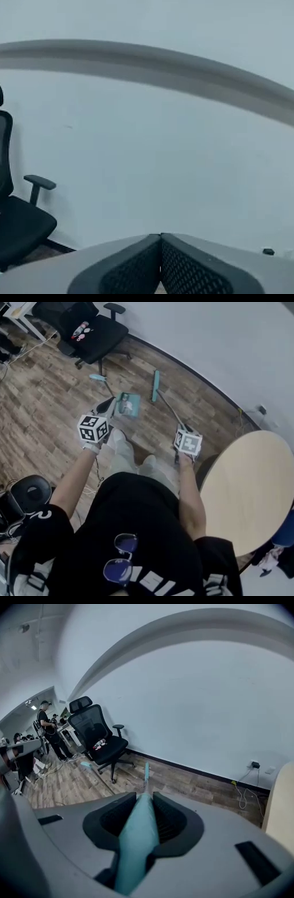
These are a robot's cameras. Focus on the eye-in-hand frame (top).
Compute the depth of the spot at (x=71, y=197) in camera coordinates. 1047 millimetres
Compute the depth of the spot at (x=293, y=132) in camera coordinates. 829 millimetres
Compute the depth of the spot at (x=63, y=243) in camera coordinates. 1093 millimetres
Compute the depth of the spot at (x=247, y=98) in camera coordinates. 859 millimetres
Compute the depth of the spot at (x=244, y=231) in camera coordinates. 918 millimetres
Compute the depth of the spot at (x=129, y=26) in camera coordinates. 763 millimetres
